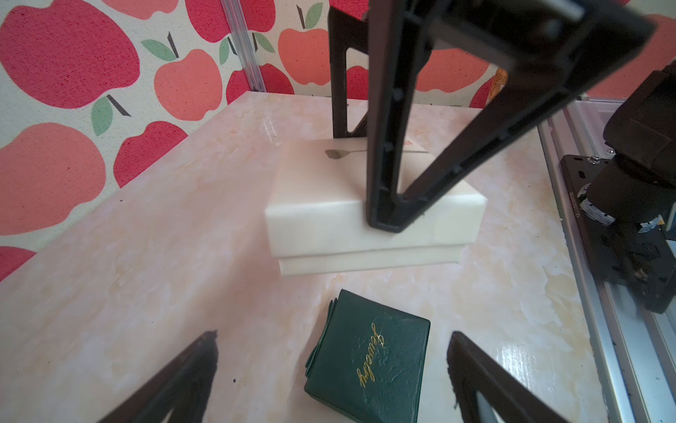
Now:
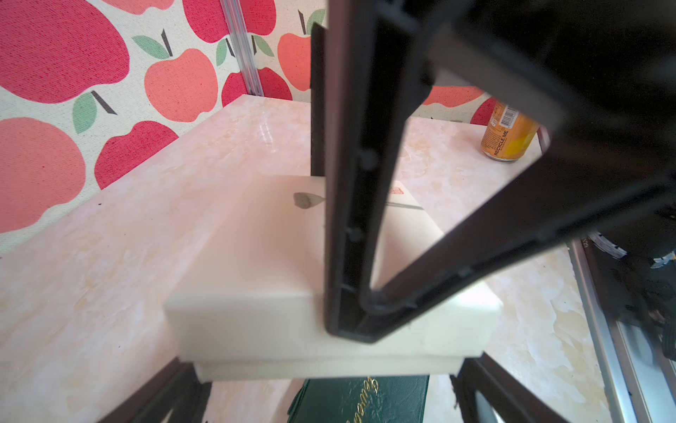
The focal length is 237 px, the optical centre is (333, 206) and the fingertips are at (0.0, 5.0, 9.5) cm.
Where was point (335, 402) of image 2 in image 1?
[346, 354]
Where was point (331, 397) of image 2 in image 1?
[343, 351]
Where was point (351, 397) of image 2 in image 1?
[360, 350]
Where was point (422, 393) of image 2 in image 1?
[422, 345]
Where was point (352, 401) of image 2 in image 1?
[361, 353]
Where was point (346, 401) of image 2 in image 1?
[356, 353]
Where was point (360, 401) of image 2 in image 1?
[368, 353]
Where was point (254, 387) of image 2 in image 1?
[274, 351]
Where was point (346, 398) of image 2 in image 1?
[356, 351]
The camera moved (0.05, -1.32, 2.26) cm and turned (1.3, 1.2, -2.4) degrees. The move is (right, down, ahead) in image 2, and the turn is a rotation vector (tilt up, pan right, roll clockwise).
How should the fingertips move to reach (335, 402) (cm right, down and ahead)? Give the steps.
In image 1: (346, 354)
Lens distortion: small
Corrected for the turn = (346, 354) rotated by (-1.3, -1.2, 2.4) degrees = (335, 362)
Shift in y = 362 - 402 = -40 px
Pixels from centre = 362 - 206 = 156 px
Depth = (focal length * move down - pixels from centre * move ahead) / shift = (237 * (-1.32) - 156 * 2.26) / (-40) = (-312.84 - 352.56) / (-40) = -665.4 / (-40) = 16.6 cm
Right of the camera: about 0.2 cm
Down from the camera: about 12.9 cm
From the fingertips = (right, down, depth) - fingertips = (0.2, 12.9, 16.6) - (0.0, 5.0, 9.5) = (0.2, 7.9, 7.1) cm
Would closing now pinch that exact spot? no
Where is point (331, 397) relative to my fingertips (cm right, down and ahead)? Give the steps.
In image 1: (343, 351)
Lens distortion: small
Corrected for the turn = (343, 351) rotated by (-1.3, -1.2, 2.4) degrees = (332, 359)
Shift in y = 359 - 397 = -38 px
Pixels from centre = 359 - 206 = 153 px
Depth = (focal length * move down - pixels from centre * move ahead) / shift = (237 * (-1.32) - 153 * 2.26) / (-38) = (-312.84 - 345.78) / (-38) = -658.62 / (-38) = 17.3 cm
Right of the camera: about -0.2 cm
Down from the camera: about 13.1 cm
From the fingertips = (right, down, depth) - fingertips = (-0.2, 13.1, 17.3) - (0.0, 5.0, 9.5) = (-0.2, 8.1, 7.8) cm
Would closing now pinch that exact spot? no
